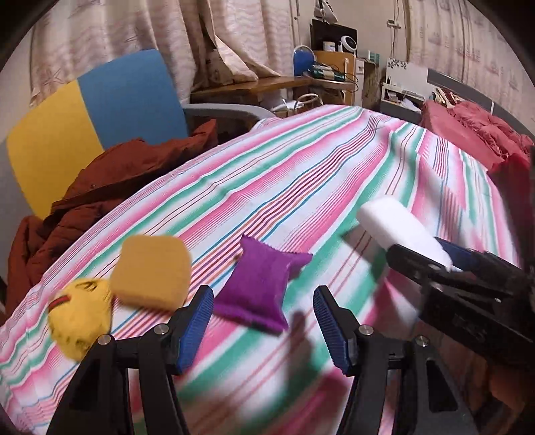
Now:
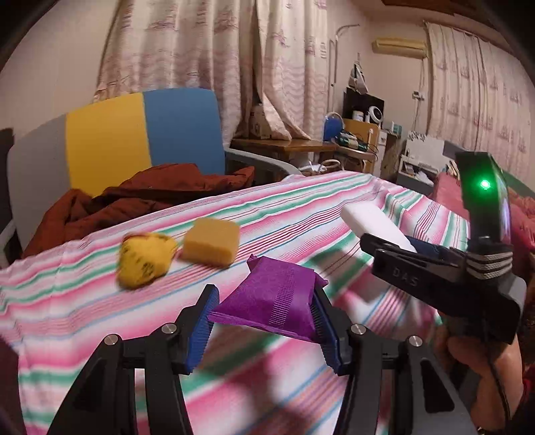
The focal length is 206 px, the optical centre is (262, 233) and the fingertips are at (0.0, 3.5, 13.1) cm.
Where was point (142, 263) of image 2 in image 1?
[73, 342]
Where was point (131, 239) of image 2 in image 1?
[53, 310]
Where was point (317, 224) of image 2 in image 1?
[306, 195]
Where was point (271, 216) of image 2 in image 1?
[236, 193]
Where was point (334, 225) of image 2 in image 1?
[330, 189]
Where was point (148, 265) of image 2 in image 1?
[80, 342]
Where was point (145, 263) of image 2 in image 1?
[76, 341]
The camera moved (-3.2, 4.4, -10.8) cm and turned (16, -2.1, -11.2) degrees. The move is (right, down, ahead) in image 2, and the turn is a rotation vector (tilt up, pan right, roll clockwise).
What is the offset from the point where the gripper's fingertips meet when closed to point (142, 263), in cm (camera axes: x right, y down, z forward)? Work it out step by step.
Same point in image 1: (73, 342)
Lens distortion: too large to triangulate
Depth ≈ 18.0 cm
Right of the camera ≈ -12.1 cm
Down from the camera ≈ 3.0 cm
Offset = (right, down, depth) - fingertips = (-12.1, 3.0, 18.0) - (0.0, 3.5, 13.1) = (-12.1, -0.5, 4.9) cm
Between the fingers? no
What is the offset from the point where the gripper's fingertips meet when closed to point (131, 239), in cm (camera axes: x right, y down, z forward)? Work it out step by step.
Same point in image 1: (53, 310)
Lens distortion: too large to triangulate
Depth ≈ 18.5 cm
Right of the camera ≈ -13.8 cm
Down from the camera ≈ 0.6 cm
Offset = (right, down, depth) - fingertips = (-13.8, 0.6, 18.5) - (0.0, 3.5, 13.1) = (-13.8, -2.9, 5.4) cm
Between the fingers? no
